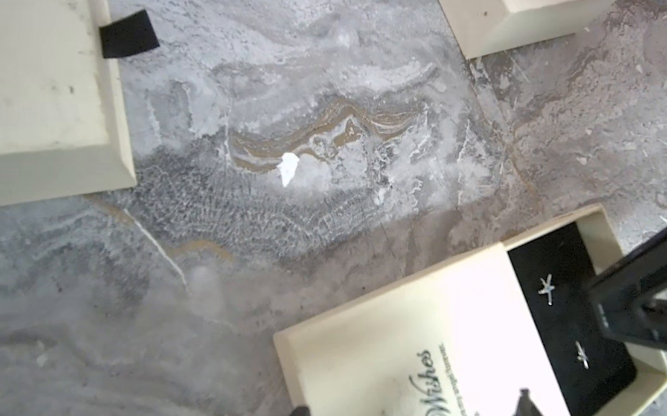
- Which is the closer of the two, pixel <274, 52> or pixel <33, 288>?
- Pixel <33, 288>.
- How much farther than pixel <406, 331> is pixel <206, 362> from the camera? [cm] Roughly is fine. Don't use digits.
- Two centimetres.
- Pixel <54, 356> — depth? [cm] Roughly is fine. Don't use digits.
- Thirteen centimetres.
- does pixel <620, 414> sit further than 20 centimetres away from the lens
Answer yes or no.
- No.
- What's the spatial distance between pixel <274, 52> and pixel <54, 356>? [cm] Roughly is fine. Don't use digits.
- Twelve centimetres.
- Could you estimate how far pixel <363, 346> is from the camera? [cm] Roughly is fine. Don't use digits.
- Twelve centimetres.
